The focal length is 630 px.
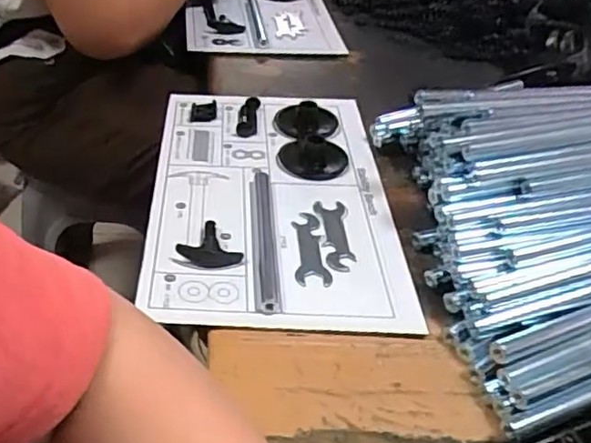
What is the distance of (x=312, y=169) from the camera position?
0.666 metres

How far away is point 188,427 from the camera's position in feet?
0.871

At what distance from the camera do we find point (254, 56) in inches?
35.17

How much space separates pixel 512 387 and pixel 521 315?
63mm

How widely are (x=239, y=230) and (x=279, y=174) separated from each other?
10.9 cm

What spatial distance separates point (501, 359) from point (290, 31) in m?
0.660

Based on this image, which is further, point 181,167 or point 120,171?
point 120,171

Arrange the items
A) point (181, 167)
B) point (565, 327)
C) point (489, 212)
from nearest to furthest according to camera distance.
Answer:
point (565, 327), point (489, 212), point (181, 167)

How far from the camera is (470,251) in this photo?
0.525 meters

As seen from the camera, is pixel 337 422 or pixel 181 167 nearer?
pixel 337 422

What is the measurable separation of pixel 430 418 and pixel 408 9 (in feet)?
2.453

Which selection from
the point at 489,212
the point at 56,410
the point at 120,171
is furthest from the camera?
the point at 120,171

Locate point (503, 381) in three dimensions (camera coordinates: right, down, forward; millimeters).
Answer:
(138, 109, 458)

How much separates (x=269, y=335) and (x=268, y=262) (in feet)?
0.268

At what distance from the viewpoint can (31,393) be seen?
0.800 ft

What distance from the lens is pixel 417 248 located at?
23.27 inches

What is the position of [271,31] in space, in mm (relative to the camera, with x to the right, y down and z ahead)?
(-41, -302, 1003)

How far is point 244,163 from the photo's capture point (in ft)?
2.183

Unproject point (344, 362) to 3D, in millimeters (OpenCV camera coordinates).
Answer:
(34, 103, 474)

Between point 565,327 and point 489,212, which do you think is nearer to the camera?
point 565,327

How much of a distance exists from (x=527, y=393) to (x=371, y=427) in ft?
0.341

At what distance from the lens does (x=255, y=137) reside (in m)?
0.703

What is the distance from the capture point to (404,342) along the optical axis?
0.501 m
